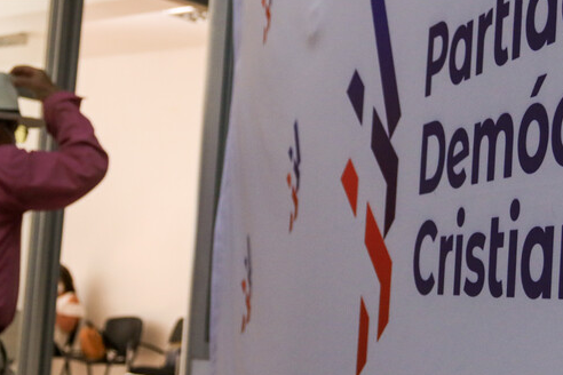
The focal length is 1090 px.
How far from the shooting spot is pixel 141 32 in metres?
9.96

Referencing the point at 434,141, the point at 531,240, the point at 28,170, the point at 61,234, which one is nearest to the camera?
the point at 531,240

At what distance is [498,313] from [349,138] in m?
0.70

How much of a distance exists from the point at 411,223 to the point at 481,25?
0.34m

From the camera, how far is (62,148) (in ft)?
11.0

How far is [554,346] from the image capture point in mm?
1302

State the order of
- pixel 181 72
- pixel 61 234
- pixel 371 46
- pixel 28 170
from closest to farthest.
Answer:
pixel 371 46 < pixel 28 170 < pixel 61 234 < pixel 181 72

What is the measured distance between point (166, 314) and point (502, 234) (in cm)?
873

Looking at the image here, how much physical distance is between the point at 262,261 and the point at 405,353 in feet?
3.31

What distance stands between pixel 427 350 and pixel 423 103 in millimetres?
389

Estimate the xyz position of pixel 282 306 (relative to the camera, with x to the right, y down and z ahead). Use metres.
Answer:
(0.00, 0.27, 2.48)

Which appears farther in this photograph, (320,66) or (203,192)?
(203,192)

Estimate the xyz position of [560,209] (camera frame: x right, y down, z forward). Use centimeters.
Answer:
(34, 3, 132)

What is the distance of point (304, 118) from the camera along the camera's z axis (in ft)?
7.84

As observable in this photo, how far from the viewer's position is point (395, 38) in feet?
6.14

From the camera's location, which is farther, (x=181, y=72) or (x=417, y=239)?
(x=181, y=72)

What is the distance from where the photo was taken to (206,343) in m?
3.54

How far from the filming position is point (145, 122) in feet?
35.3

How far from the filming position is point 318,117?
89.9 inches

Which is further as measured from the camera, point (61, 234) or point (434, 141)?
point (61, 234)

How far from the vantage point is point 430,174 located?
1684 millimetres

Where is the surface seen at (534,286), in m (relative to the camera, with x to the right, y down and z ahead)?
(0.32, 0.12, 1.36)

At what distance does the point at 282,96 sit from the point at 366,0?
61 cm
